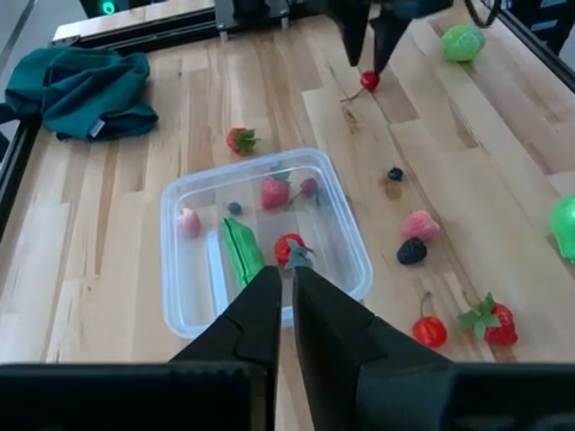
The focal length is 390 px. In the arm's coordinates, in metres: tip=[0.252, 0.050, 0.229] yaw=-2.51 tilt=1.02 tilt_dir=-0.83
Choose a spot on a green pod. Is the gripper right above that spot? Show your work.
Green pod: pixel (247, 258)
Going straight down, the gripper lands: below the picture
Gap right in the picture ~ -0.062 m
Gap up in the picture ~ 0.158 m
Picture right, in the arm's axes = (cos(yaw), sin(yaw)) = (cos(-2.51), sin(-2.51)) = (-0.807, -0.590)
Picture up, in the arm's axes = (-sin(yaw), cos(yaw)) = (0.590, -0.807)
Move = gap right * picture right + gap up * picture up = -0.062 * (-0.807, -0.590) + 0.158 * (0.590, -0.807) = (0.143, -0.091) m
New position = tip + move = (0.252, 0.050) + (0.143, -0.091) = (0.395, -0.041) m
Length of the move = sqrt(0.143**2 + (-0.091)**2) = 0.169 m
Lined up (within 0.02 m)? 0.169 >= 0.02, so no
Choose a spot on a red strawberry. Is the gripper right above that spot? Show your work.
Red strawberry: pixel (242, 139)
Going straight down, the gripper lands: below the picture
Gap right in the picture ~ -0.069 m
Gap up in the picture ~ 0.332 m
Picture right, in the arm's axes = (cos(yaw), sin(yaw)) = (cos(-2.51), sin(-2.51)) = (-0.807, -0.590)
Picture up, in the arm's axes = (-sin(yaw), cos(yaw)) = (0.590, -0.807)
Move = gap right * picture right + gap up * picture up = -0.069 * (-0.807, -0.590) + 0.332 * (0.590, -0.807) = (0.252, -0.227) m
New position = tip + move = (0.252, 0.050) + (0.252, -0.227) = (0.504, -0.177) m
Length of the move = sqrt(0.252**2 + (-0.227)**2) = 0.339 m
Lined up (within 0.02 m)? 0.339 >= 0.02, so no
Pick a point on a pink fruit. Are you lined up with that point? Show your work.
Pink fruit: pixel (188, 222)
Going straight down, the gripper lands: below the picture
Gap right in the picture ~ -0.129 m
Gap up in the picture ~ 0.211 m
Picture right, in the arm's axes = (cos(yaw), sin(yaw)) = (cos(-2.51), sin(-2.51)) = (-0.807, -0.590)
Picture up, in the arm's axes = (-sin(yaw), cos(yaw)) = (0.590, -0.807)
Move = gap right * picture right + gap up * picture up = -0.129 * (-0.807, -0.590) + 0.211 * (0.590, -0.807) = (0.229, -0.094) m
New position = tip + move = (0.252, 0.050) + (0.229, -0.094) = (0.481, -0.044) m
Length of the move = sqrt(0.229**2 + (-0.094)**2) = 0.248 m
Lined up (within 0.02 m)? 0.248 >= 0.02, so no
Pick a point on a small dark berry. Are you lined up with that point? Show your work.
Small dark berry: pixel (412, 252)
Going straight down, the gripper lands: below the picture
Gap right in the picture ~ 0.097 m
Gap up in the picture ~ 0.150 m
Picture right, in the arm's axes = (cos(yaw), sin(yaw)) = (cos(-2.51), sin(-2.51)) = (-0.807, -0.590)
Picture up, in the arm's axes = (-sin(yaw), cos(yaw)) = (0.590, -0.807)
Move = gap right * picture right + gap up * picture up = 0.097 * (-0.807, -0.590) + 0.150 * (0.590, -0.807) = (0.010, -0.178) m
New position = tip + move = (0.252, 0.050) + (0.010, -0.178) = (0.262, -0.128) m
Length of the move = sqrt(0.010**2 + (-0.178)**2) = 0.178 m
Lined up (within 0.02 m)? 0.178 >= 0.02, so no
